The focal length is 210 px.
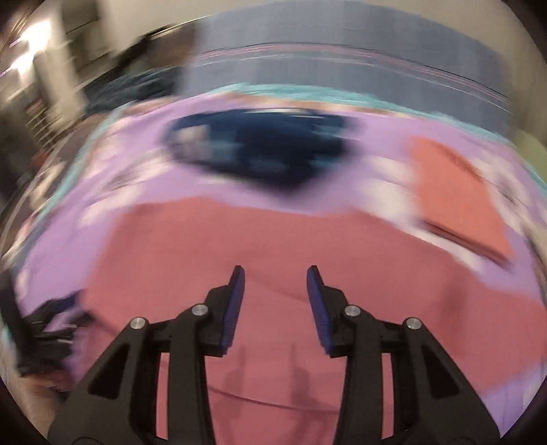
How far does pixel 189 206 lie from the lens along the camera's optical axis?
256mm

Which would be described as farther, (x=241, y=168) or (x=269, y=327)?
(x=241, y=168)

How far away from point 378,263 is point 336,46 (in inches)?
30.37

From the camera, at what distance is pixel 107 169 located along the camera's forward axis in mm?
401

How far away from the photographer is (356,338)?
6.1cm

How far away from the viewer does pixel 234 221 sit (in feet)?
0.768

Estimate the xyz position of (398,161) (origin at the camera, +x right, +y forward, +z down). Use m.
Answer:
(0.210, 0.301, -0.094)

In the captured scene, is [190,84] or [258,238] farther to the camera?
[190,84]

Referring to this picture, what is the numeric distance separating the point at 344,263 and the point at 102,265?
305 mm

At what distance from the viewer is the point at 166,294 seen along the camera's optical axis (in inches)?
7.49

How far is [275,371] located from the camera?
5.62 inches

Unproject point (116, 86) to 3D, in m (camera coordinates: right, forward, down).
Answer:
(-0.777, 0.660, -0.642)

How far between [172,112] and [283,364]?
62.3 centimetres

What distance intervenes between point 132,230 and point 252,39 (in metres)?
0.798

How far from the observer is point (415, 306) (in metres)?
0.152

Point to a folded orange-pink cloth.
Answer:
[458, 202]

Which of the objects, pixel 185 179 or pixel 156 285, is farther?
pixel 185 179

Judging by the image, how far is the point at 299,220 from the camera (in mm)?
225
